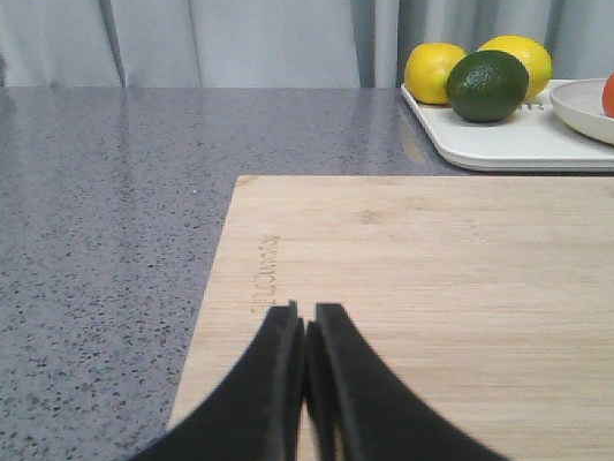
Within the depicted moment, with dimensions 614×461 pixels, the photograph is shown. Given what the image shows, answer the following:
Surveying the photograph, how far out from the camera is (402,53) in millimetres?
684

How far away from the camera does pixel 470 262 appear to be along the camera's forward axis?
27.2 centimetres

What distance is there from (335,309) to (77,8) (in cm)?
61.2

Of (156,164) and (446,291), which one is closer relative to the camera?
(446,291)

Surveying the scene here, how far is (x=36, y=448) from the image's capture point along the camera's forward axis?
193mm

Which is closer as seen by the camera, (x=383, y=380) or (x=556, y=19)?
(x=383, y=380)

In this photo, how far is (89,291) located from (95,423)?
0.090 m

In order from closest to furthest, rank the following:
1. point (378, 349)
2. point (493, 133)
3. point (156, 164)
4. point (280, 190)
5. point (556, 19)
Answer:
1. point (378, 349)
2. point (280, 190)
3. point (156, 164)
4. point (493, 133)
5. point (556, 19)

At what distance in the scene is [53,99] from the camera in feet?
2.001

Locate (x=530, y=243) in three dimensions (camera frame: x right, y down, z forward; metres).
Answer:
(0.114, 0.007, 0.290)

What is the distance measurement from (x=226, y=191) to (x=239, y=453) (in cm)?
33.0

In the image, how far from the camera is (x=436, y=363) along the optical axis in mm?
207

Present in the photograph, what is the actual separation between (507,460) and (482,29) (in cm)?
71.1

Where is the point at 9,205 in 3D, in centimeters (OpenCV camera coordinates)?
(-19.1, -1.6, 36.6)

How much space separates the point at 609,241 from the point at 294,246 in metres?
0.162

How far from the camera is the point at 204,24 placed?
0.633m

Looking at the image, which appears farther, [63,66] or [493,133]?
[63,66]

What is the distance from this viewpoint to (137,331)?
0.250 m

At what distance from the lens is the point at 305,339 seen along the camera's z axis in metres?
0.123

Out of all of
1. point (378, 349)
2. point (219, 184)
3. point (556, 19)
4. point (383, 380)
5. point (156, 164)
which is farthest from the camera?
point (556, 19)

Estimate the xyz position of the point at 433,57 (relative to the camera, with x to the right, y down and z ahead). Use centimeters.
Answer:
(12.7, -17.4, 56.2)

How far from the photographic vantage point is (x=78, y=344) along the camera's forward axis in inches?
9.51
